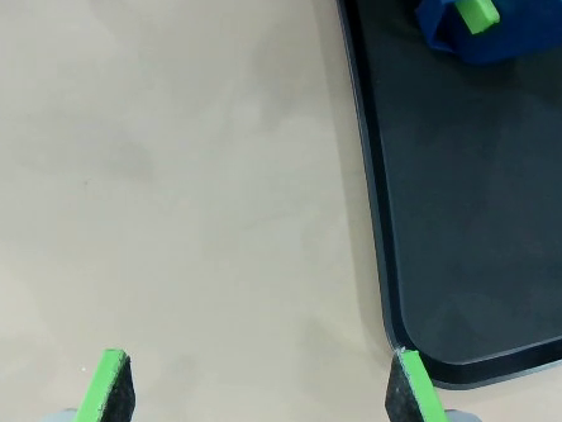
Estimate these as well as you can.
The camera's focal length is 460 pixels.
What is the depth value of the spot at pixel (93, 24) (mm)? 276
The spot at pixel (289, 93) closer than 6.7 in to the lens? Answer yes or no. No.
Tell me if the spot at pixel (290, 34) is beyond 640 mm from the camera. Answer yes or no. No.
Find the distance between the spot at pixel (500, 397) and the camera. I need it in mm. 286
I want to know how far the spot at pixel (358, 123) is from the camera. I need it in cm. 26.9
